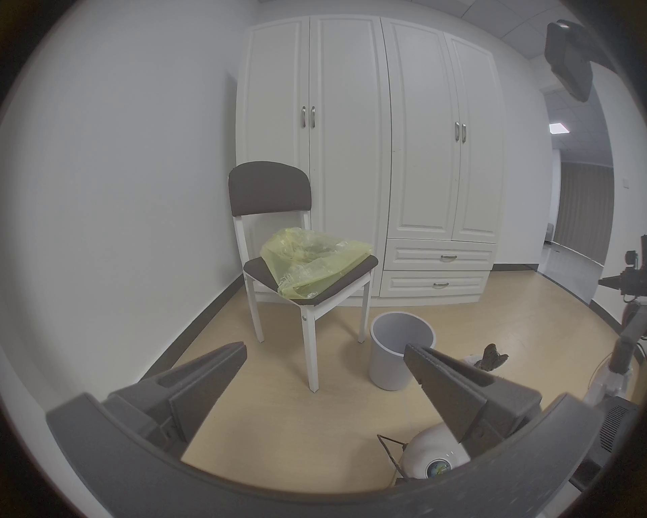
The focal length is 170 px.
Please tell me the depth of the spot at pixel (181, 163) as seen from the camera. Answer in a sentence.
I'd estimate 64.9 cm.
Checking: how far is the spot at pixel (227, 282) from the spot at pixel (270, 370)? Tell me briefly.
Straight line: 72.0 cm.
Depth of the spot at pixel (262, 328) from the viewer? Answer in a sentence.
It's roughly 88.0 cm from the lens.
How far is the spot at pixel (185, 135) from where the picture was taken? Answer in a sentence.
It's 62.2 cm away.
